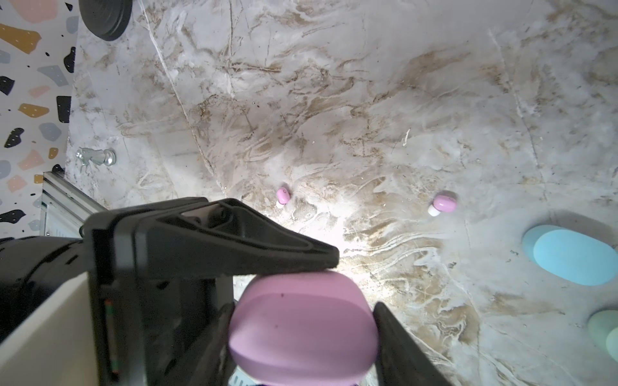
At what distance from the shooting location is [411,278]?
0.26 meters

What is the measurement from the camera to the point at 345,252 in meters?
0.28

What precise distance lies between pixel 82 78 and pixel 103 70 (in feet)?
0.21

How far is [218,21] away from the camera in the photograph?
31.0cm

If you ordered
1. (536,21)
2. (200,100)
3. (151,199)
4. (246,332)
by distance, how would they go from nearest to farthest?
(246,332) < (536,21) < (200,100) < (151,199)

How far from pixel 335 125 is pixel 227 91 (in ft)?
0.56

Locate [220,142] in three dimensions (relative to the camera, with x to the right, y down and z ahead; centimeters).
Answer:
(-13.0, -7.0, 33.2)

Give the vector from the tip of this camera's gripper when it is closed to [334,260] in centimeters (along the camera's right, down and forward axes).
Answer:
(1.5, -2.0, 0.6)

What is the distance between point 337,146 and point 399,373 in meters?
0.23

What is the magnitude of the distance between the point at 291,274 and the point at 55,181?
2.246 feet

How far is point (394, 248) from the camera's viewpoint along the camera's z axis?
0.868 ft

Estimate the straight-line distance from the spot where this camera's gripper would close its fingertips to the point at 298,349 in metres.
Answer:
0.01

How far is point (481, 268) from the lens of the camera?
23.7 centimetres

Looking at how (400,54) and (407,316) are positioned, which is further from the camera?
(407,316)

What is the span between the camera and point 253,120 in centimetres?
30.9

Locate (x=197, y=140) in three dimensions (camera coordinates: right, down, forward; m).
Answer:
(-0.171, -0.076, 0.345)

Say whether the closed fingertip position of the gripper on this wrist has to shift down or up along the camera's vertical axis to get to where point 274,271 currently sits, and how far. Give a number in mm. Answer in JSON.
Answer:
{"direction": "up", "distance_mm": 18}

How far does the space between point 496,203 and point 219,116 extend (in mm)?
365

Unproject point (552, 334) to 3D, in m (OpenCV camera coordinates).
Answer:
(0.256, 0.138, 0.222)

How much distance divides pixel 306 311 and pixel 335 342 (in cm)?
1.5

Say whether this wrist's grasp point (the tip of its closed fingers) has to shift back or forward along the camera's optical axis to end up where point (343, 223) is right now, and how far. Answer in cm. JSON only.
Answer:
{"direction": "forward", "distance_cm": 18.7}

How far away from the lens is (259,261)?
91mm

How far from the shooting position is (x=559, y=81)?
7.92 inches

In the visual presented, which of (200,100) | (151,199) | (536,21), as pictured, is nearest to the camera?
(536,21)

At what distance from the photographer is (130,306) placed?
0.09 m

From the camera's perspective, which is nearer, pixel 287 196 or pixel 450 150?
pixel 450 150
